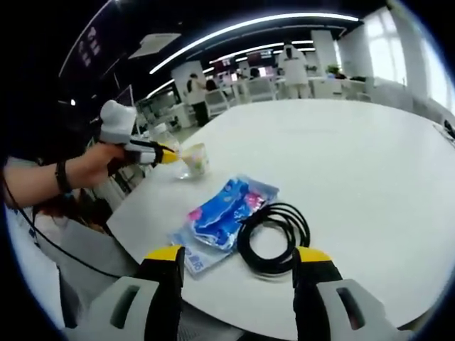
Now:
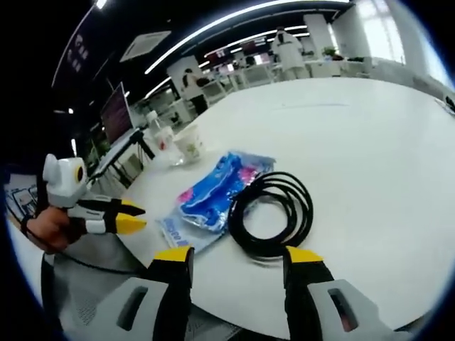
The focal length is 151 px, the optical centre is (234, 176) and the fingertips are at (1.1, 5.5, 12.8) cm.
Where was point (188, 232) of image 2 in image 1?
[198, 248]
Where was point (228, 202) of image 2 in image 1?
[237, 225]
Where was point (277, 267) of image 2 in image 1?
[279, 282]
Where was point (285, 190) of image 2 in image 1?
[286, 218]
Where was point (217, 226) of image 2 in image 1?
[226, 246]
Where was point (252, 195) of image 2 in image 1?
[258, 220]
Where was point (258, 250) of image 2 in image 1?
[262, 268]
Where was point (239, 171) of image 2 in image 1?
[246, 196]
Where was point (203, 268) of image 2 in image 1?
[214, 281]
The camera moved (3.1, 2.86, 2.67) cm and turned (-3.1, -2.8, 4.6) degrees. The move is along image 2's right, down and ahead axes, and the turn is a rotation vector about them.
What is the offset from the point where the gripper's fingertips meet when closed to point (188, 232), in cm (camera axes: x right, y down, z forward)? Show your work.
Same point in image 1: (198, 248)
Lens distortion: small
Without the rotation = (198, 248) rotated by (3.1, 2.8, -4.6) degrees = (212, 240)
Shift in x = 212 - 188 = 24 px
Pixels from centre = 212 - 234 = -22 px
Depth = (focal length * move right - pixels from centre * move ahead) / shift = (151 * 3.1 - (-22) * 2.67) / 24 = (468.1 - (-58.74)) / 24 = 526.84 / 24 = 22.0 cm
Right of the camera: about -7.2 cm
Down from the camera: about 8.8 cm
Offset = (right, down, depth) - fingertips = (-7.2, 8.8, 22.0) - (1.1, 5.5, 12.8) = (-8.3, 3.3, 9.2) cm
If I closed now, would that point be between the fingertips? no
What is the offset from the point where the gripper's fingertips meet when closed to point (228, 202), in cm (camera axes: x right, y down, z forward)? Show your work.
Same point in image 1: (237, 225)
Lens distortion: small
Without the rotation = (237, 225) rotated by (3.1, 2.8, -4.6) degrees = (248, 216)
Shift in x = 248 - 228 = 20 px
Pixels from centre = 248 - 234 = 14 px
Depth = (focal length * move right - pixels from centre * move ahead) / shift = (151 * 3.1 - 14 * 2.67) / 20 = (468.1 - 37.38) / 20 = 430.72 / 20 = 21.5 cm
Right of the camera = (x - centre x) * depth / focal length = (228 - 234) * 21.5 / 151 = -0.9 cm
Down from the camera = (y - centre y) * depth / focal length = (202 - 176) * 21.5 / 151 = 3.7 cm
Offset = (right, down, depth) - fingertips = (-0.9, 3.7, 21.5) - (1.1, 5.5, 12.8) = (-2.0, -1.8, 8.7) cm
If I closed now, would that point be between the fingertips? no
